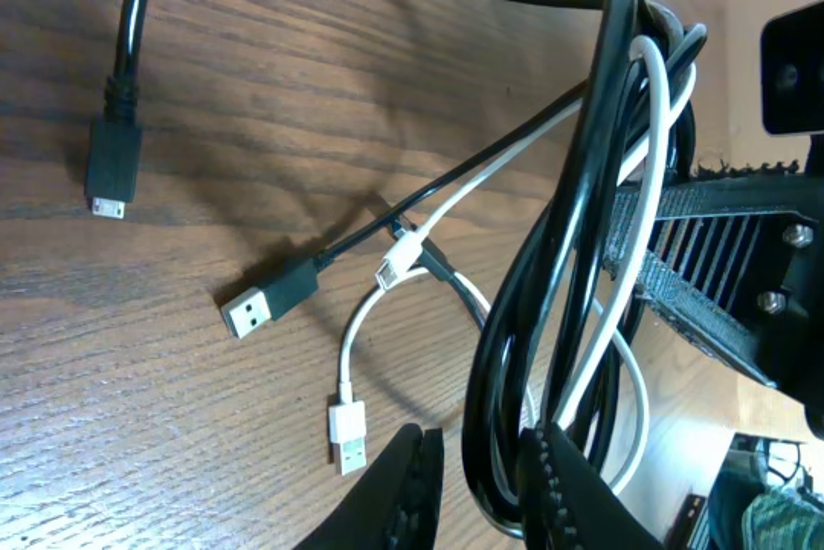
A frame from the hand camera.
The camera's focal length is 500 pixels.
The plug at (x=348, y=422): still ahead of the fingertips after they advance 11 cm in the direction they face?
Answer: No.
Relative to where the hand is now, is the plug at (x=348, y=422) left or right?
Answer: Left.
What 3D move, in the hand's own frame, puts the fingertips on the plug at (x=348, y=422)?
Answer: 5.3 cm to the left / 6.7 cm down / 8.1 cm forward.
